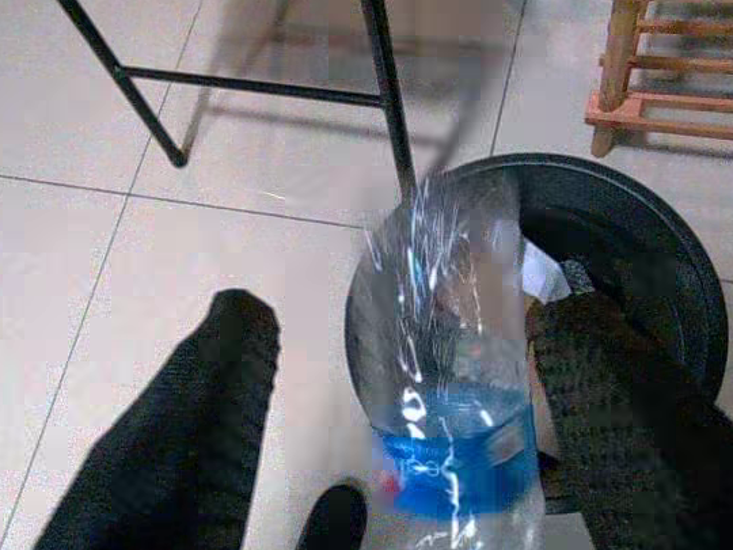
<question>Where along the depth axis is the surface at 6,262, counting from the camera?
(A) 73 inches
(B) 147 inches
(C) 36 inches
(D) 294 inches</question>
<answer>C</answer>
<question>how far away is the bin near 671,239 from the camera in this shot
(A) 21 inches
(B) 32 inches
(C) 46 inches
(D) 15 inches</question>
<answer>D</answer>
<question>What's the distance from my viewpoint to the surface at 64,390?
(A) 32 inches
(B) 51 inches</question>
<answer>A</answer>
